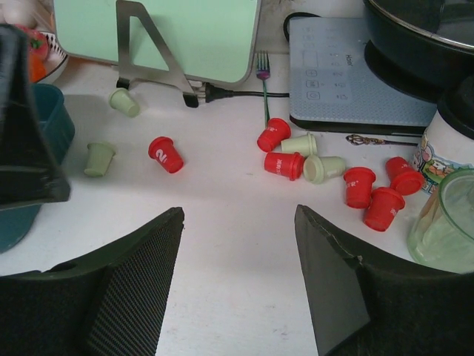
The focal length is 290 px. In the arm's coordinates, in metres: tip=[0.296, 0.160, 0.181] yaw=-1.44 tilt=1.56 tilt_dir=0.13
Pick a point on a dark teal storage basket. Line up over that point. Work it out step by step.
Dark teal storage basket: pixel (56, 124)
Going straight down, the gripper lands at: (245, 309)
Error right in the image ≈ -0.239 m
Error up in the image ≈ 0.211 m
Image right, in the arm's axes = (cos(yaw), sin(yaw)) = (cos(-1.44), sin(-1.44)) = (0.130, -0.991)
Image up, in the arm's axes = (-sin(yaw), cos(yaw)) = (0.991, 0.130)
Move = error right · image right + error up · image up = -0.239 · (0.130, -0.991) + 0.211 · (0.991, 0.130) = (0.178, 0.264) m
New position = tip + move = (0.296, 0.160) + (0.178, 0.264) = (0.474, 0.424) m
Length of the move = √(0.178² + 0.264²) = 0.318 m
Lined up already (within 0.02 m)? 0.318 ≥ 0.02, so no
